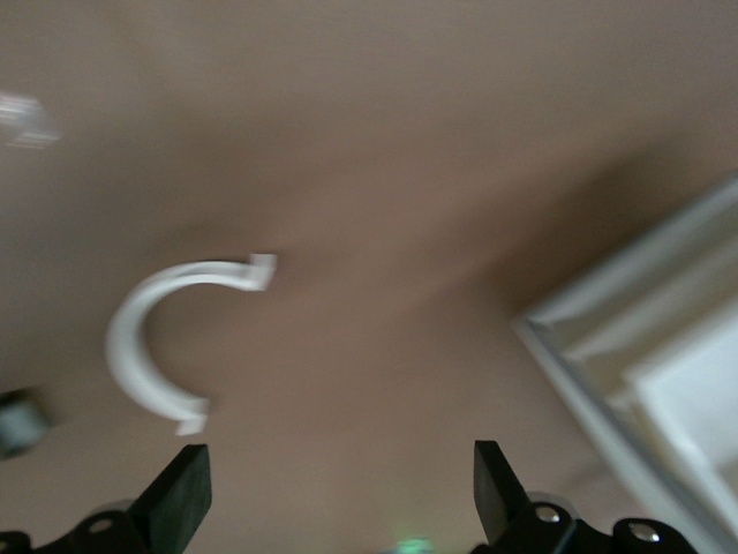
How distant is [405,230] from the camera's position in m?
0.408

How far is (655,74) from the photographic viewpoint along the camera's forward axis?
1.269 feet

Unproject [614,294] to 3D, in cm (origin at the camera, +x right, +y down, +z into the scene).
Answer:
(24.9, 1.3, 45.8)

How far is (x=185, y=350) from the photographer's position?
1.376 ft

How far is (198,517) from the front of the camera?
138 millimetres

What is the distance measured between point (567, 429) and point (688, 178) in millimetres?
335

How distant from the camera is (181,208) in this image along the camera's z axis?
14.15 inches

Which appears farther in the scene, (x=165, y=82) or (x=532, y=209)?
(x=532, y=209)

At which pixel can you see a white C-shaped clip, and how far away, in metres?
[125, 339], 0.392 metres

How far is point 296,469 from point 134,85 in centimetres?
41.9

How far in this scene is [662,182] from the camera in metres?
0.439

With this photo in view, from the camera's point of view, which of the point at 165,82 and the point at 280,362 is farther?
the point at 280,362

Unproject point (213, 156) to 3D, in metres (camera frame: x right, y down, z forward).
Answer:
(-0.124, -0.098, 0.347)

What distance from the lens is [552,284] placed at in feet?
1.541

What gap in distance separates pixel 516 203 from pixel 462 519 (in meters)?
0.459

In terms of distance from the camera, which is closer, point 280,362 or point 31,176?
point 31,176

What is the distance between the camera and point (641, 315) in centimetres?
39.9

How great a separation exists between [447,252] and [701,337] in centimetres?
21.6
